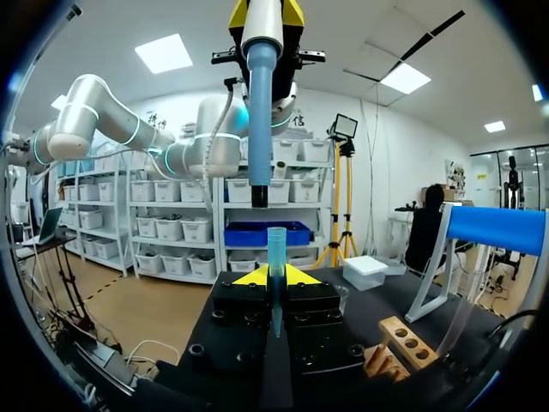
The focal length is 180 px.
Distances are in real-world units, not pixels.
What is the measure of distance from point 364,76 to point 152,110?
10.297 ft

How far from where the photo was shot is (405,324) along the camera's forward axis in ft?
0.846

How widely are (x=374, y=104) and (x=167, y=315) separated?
3935 millimetres

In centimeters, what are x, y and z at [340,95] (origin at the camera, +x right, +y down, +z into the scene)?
(98.5, -163.9, 237.1)

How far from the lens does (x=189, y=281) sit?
172.0 centimetres

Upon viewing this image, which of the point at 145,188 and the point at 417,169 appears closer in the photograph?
the point at 145,188

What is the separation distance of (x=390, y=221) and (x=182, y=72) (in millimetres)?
3721

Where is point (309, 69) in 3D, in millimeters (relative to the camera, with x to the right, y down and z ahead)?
(396, -1657, 1842)

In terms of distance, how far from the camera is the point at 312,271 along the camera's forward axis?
631mm

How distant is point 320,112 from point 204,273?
2557 millimetres

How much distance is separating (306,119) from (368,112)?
3.659 feet

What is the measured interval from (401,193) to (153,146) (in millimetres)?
3219

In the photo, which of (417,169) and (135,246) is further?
(417,169)

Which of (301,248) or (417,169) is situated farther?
(417,169)

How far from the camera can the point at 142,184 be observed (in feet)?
5.301

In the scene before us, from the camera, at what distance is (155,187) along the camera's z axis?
1.671 metres

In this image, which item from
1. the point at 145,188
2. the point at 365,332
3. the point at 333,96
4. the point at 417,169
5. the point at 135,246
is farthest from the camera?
the point at 417,169

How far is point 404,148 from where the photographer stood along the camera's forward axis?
2.528 metres

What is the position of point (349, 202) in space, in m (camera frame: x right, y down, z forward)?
(0.814, 0.028, 1.952)

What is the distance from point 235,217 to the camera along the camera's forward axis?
89.35 inches

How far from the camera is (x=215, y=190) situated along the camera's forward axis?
1.702 m

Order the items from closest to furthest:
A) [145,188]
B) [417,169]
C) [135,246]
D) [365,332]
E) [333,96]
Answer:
1. [365,332]
2. [145,188]
3. [135,246]
4. [333,96]
5. [417,169]

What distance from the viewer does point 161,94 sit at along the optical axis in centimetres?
203.3
